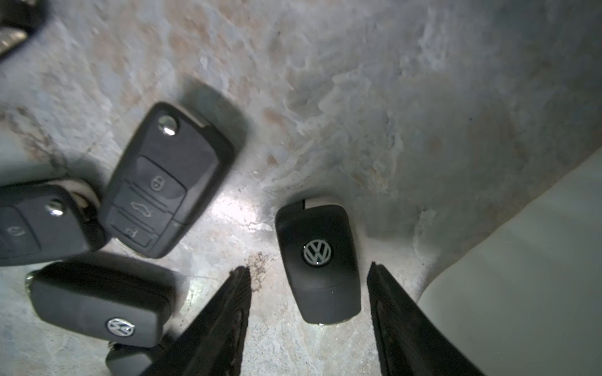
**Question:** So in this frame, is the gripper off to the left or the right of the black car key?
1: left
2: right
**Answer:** 2

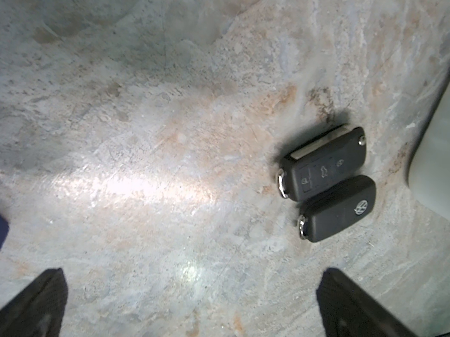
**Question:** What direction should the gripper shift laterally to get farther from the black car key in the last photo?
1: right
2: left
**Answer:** 2

